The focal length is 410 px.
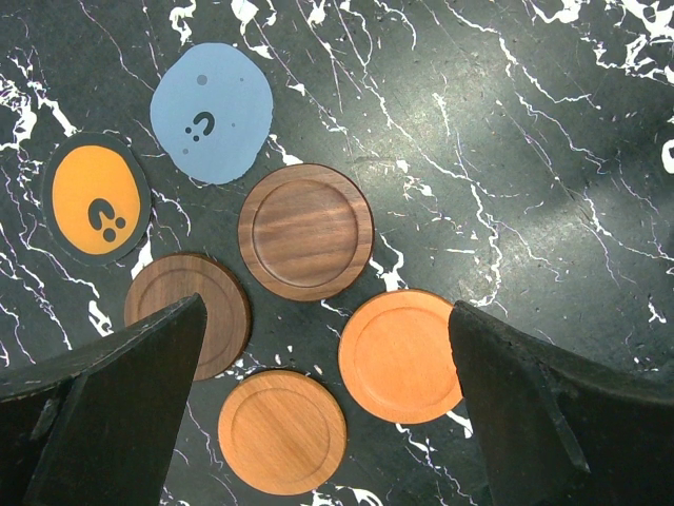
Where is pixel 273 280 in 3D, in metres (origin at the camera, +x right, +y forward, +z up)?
(-0.037, 0.273, -0.017)

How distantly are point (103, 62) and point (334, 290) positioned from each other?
21.9 centimetres

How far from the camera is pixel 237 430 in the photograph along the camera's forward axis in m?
0.287

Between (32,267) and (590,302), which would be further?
(32,267)

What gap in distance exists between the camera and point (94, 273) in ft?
0.960

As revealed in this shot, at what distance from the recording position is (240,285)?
279 millimetres

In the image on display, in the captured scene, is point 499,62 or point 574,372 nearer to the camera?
point 574,372

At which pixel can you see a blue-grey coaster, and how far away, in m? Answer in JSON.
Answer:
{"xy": [211, 127], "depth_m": 0.271}

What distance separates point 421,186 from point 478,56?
86 mm

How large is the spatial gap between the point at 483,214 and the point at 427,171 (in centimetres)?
4.5

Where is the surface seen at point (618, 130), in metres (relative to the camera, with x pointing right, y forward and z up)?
(0.176, 0.248, 0.076)

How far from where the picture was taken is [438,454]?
280 millimetres

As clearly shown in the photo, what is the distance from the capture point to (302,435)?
283 millimetres

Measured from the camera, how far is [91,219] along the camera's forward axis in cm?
28.7

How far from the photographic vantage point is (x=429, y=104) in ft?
0.846

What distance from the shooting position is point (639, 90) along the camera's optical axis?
0.802 ft

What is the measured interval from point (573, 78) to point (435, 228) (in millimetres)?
122

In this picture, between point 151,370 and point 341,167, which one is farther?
point 341,167
